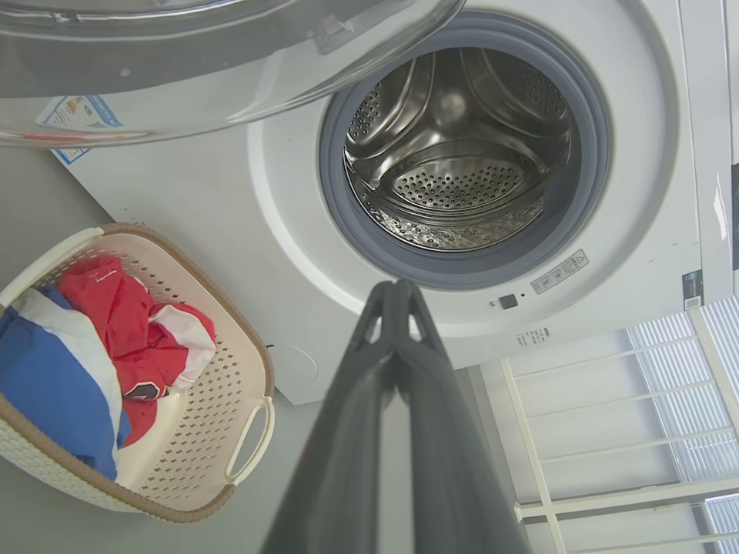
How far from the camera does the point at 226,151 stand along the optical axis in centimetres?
46.0

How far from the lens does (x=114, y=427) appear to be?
40.2cm

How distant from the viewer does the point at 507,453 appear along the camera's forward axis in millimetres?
2128

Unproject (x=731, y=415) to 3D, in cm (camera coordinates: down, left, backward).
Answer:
(64.5, -165.3, -152.2)

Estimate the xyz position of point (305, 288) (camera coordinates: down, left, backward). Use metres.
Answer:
(0.018, 0.093, -0.569)

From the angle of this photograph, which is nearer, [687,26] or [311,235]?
[687,26]

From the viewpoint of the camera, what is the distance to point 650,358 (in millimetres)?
1769

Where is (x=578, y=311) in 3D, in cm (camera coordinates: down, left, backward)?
(5.0, -29.6, -50.9)

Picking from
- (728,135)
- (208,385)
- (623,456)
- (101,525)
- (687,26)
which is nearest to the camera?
(687,26)

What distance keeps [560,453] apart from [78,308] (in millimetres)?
2253

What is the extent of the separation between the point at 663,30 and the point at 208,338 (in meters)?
0.628

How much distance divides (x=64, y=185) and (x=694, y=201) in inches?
31.71

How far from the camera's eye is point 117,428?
40.9cm

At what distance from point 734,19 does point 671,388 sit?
2.013 m

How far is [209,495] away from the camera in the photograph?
0.436 m

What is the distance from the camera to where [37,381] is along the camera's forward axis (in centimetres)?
34.7

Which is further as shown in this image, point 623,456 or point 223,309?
point 623,456

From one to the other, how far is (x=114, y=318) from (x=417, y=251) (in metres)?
0.376

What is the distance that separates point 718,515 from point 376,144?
2.397m

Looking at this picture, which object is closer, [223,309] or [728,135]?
[728,135]

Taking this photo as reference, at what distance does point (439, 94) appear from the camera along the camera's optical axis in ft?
2.424

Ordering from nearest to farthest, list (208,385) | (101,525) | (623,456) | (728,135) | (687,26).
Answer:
(687,26), (728,135), (101,525), (208,385), (623,456)

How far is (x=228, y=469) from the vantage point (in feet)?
1.536
